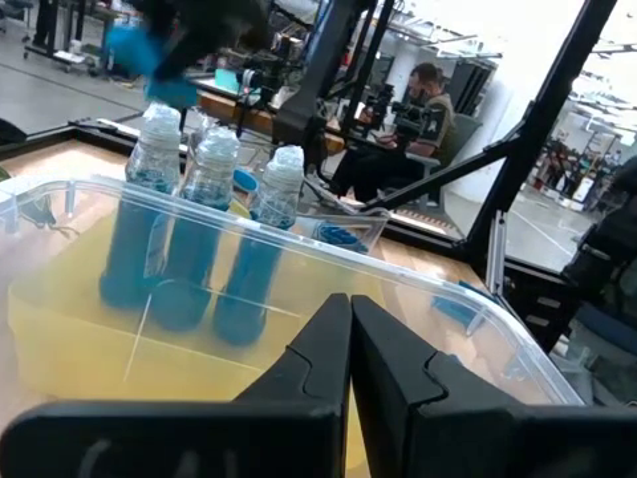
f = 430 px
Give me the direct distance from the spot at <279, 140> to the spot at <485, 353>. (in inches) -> 21.8 inches
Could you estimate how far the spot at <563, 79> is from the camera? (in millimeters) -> 698 millimeters
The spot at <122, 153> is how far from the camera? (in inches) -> 32.4 inches
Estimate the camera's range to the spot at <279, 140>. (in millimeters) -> 716 millimeters
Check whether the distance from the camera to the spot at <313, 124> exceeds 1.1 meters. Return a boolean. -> false
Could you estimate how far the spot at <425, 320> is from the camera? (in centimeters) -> 24.8 centimeters
